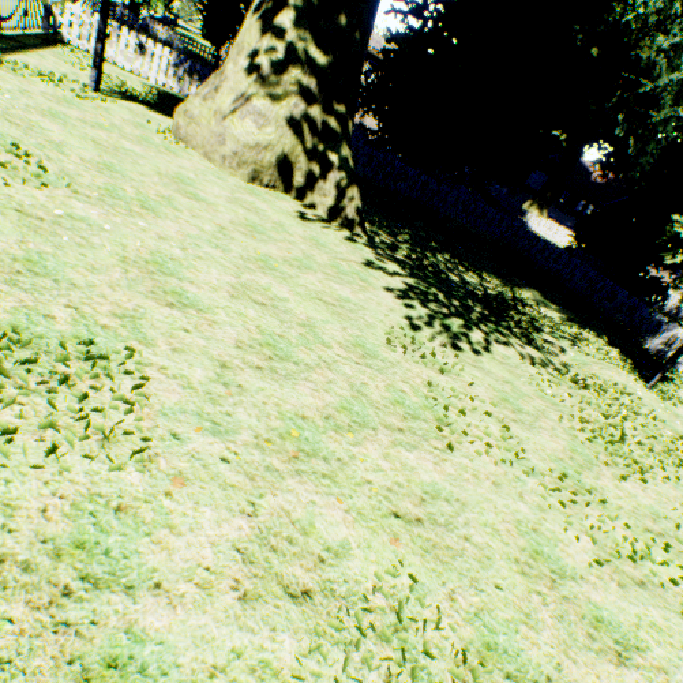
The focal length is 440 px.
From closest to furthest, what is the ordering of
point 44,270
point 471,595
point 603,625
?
point 471,595 < point 603,625 < point 44,270

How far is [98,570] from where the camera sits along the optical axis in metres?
2.64

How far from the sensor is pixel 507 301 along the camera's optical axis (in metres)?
13.7

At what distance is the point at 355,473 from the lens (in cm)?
417

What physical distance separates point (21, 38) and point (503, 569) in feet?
58.8

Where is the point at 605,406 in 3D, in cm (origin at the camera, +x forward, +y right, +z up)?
(880, 554, -137)

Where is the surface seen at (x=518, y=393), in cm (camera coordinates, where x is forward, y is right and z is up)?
(754, 315, -92)

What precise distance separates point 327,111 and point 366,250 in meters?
3.50

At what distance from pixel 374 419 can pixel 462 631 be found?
7.49 ft

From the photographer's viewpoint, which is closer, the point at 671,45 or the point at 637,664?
the point at 637,664

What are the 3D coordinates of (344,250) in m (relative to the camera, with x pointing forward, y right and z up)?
(9.95, 0.09, 2.06)

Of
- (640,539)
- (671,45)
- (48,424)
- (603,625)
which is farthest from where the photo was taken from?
(671,45)

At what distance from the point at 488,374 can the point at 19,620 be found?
7.03 metres

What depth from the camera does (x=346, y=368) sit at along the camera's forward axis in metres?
5.71

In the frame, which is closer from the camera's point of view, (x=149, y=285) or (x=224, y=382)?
(x=224, y=382)

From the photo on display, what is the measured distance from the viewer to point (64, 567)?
102 inches

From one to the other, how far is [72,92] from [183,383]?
10.5 metres

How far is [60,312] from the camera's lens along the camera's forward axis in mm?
4353

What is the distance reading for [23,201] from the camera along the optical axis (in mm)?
5798

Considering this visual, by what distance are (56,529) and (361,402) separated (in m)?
3.19

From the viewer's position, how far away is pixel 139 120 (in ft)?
37.7

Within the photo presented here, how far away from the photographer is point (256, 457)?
3.84m

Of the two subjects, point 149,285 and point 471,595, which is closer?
point 471,595
